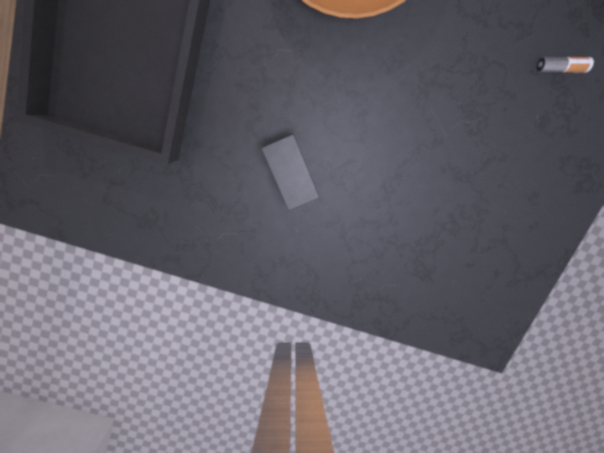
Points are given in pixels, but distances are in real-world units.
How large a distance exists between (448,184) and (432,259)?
92mm

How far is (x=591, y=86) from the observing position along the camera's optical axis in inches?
14.75

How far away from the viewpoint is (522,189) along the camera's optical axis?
40.4 cm

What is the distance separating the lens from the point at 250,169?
38.8 cm

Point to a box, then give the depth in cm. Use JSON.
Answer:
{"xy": [290, 171], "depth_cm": 35.6}

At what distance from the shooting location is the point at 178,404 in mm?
1383

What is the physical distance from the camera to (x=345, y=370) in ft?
4.47

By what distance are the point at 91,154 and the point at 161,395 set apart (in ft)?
4.19

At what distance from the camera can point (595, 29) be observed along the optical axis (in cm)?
35.9

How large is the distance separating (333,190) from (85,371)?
1395mm

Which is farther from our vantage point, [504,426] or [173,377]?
[504,426]

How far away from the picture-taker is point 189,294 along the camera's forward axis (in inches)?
49.20

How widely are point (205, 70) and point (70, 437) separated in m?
1.49

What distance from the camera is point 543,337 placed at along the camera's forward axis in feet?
4.43

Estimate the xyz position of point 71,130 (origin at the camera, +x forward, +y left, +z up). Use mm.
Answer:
(337, 223, 93)

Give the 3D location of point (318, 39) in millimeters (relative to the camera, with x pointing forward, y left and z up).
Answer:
(353, -17, 190)

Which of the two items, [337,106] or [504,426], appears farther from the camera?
[504,426]

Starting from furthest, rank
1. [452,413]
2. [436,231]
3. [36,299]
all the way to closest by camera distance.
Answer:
[452,413] → [36,299] → [436,231]

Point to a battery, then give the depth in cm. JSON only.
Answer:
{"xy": [564, 64], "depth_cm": 35.4}
